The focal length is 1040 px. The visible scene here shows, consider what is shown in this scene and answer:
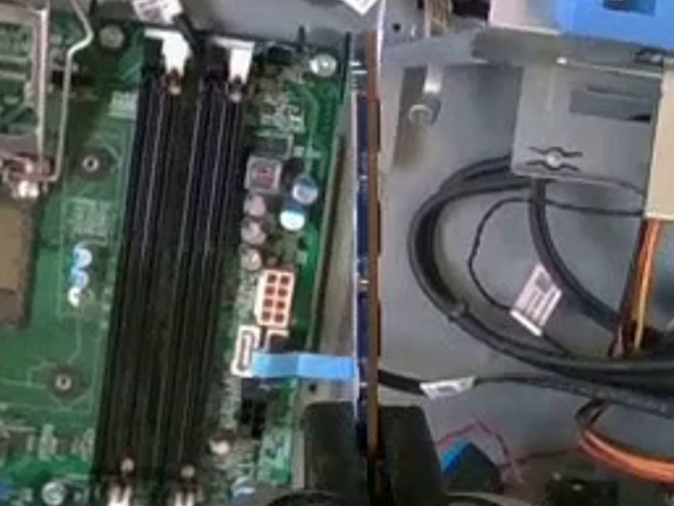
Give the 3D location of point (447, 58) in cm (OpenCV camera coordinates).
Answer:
(3.5, -6.2, 32.8)

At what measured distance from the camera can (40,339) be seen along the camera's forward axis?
0.356 m

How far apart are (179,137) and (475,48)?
0.464ft

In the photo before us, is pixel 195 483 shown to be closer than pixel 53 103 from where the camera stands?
No

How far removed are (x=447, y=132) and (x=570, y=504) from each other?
13.3 cm

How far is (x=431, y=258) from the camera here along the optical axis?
14.77 inches

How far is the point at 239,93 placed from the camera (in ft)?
1.125

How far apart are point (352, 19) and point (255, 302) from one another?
104mm

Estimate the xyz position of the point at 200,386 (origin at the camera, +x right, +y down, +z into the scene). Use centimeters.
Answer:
(-4.6, 4.5, 35.8)

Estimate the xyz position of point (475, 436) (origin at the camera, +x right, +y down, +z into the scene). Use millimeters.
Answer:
(50, 65, 389)

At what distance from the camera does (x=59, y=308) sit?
35.5 centimetres

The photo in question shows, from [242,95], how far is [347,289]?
0.251 ft

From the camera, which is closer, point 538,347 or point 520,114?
point 520,114

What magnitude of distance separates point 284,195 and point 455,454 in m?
0.102

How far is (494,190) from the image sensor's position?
36.8 centimetres

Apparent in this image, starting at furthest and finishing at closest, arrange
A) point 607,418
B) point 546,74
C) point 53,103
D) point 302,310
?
point 607,418, point 302,310, point 53,103, point 546,74

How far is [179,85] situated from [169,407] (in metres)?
0.109

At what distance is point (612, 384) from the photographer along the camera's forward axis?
14.25 inches

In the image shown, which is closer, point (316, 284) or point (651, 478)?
point (651, 478)

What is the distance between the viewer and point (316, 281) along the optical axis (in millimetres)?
365

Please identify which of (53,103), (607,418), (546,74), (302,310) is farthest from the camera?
(607,418)

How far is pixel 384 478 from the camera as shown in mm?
145

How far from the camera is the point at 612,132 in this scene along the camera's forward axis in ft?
1.050
